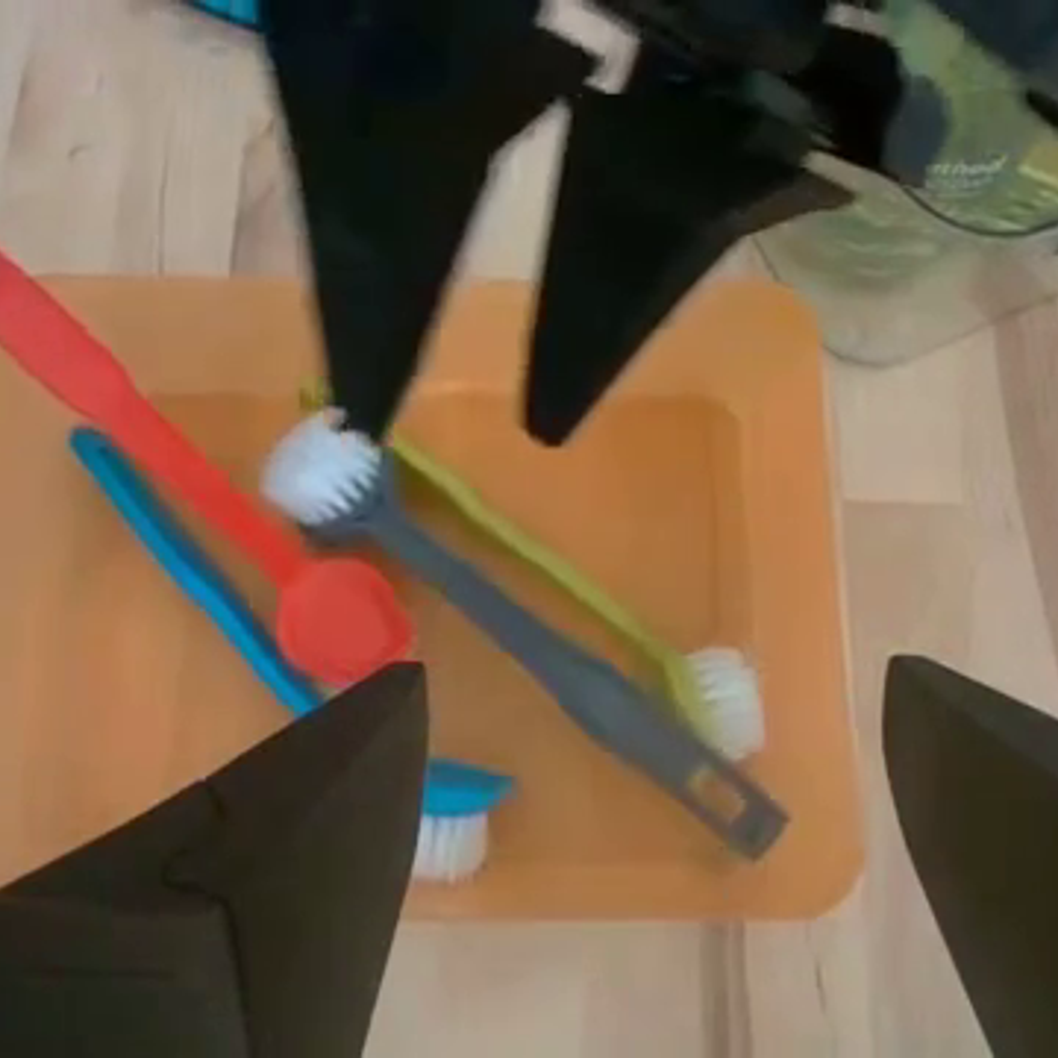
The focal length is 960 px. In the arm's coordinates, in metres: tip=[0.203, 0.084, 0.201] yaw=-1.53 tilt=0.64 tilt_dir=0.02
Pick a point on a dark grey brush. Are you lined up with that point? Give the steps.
Dark grey brush: pixel (524, 633)
Spot straight below the gripper: (594, 771)
Gap right in the image: about -0.023 m
Gap up in the image: about 0.044 m
Image right, in the arm's axes = (cos(yaw), sin(yaw)) = (cos(-1.53), sin(-1.53)) = (0.041, -0.999)
Image up, in the arm's axes = (-sin(yaw), cos(yaw)) = (0.999, 0.041)
Move = gap right * image right + gap up * image up = -0.023 * (0.041, -0.999) + 0.044 * (0.999, 0.041) = (0.043, 0.025) m
Goal = tip + move = (0.203, 0.084) + (0.043, 0.025) = (0.246, 0.109) m
Length of the move = sqrt(0.043^2 + 0.025^2) = 0.050 m
Lined up (within 0.02 m)? 0.050 >= 0.02, so no
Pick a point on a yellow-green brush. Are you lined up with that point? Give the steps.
Yellow-green brush: pixel (674, 677)
Spot straight below the gripper: (594, 771)
Gap right in the image: about 0.025 m
Gap up in the image: about 0.030 m
Image right, in the arm's axes = (cos(yaw), sin(yaw)) = (cos(-1.53), sin(-1.53)) = (0.041, -0.999)
Image up, in the arm's axes = (-sin(yaw), cos(yaw)) = (0.999, 0.041)
Move = gap right * image right + gap up * image up = 0.025 * (0.041, -0.999) + 0.030 * (0.999, 0.041) = (0.031, -0.024) m
Goal = tip + move = (0.203, 0.084) + (0.031, -0.024) = (0.234, 0.060) m
Length of the move = sqrt(0.031^2 + (-0.024)^2) = 0.039 m
Lined up (within 0.02 m)? 0.039 >= 0.02, so no
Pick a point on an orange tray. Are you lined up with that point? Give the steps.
Orange tray: pixel (774, 589)
Spot straight below the gripper: (594, 771)
Gap right in the image: about 0.065 m
Gap up in the image: about 0.063 m
Image right, in the arm's axes = (cos(yaw), sin(yaw)) = (cos(-1.53), sin(-1.53)) = (0.041, -0.999)
Image up, in the arm's axes = (-sin(yaw), cos(yaw)) = (0.999, 0.041)
Move = gap right * image right + gap up * image up = 0.065 * (0.041, -0.999) + 0.063 * (0.999, 0.041) = (0.066, -0.062) m
Goal = tip + move = (0.203, 0.084) + (0.066, -0.062) = (0.269, 0.022) m
Length of the move = sqrt(0.066^2 + (-0.062)^2) = 0.091 m
Lined up (within 0.02 m)? 0.091 >= 0.02, so no
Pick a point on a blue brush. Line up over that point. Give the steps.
Blue brush: pixel (230, 633)
Spot straight below the gripper: (594, 771)
Gap right in the image: about -0.118 m
Gap up in the image: about 0.042 m
Image right, in the arm's axes = (cos(yaw), sin(yaw)) = (cos(-1.53), sin(-1.53)) = (0.041, -0.999)
Image up, in the arm's axes = (-sin(yaw), cos(yaw)) = (0.999, 0.041)
Move = gap right * image right + gap up * image up = -0.118 * (0.041, -0.999) + 0.042 * (0.999, 0.041) = (0.037, 0.120) m
Goal = tip + move = (0.203, 0.084) + (0.037, 0.120) = (0.240, 0.204) m
Length of the move = sqrt(0.037^2 + 0.120^2) = 0.126 m
Lined up to begin with (within 0.02 m)? 0.126 >= 0.02, so no
